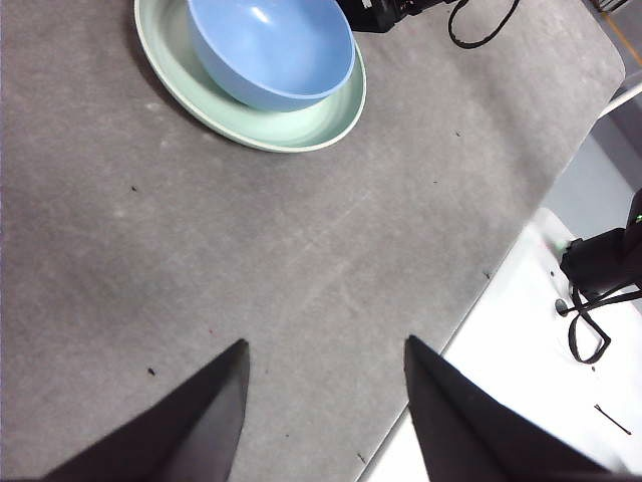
- the bowl located at (270, 51) side-to-side offset from the gripper axis: Left 5.3 centimeters
- forward reach from the gripper tips to the bowl located at (270, 51): 33.7 centimeters
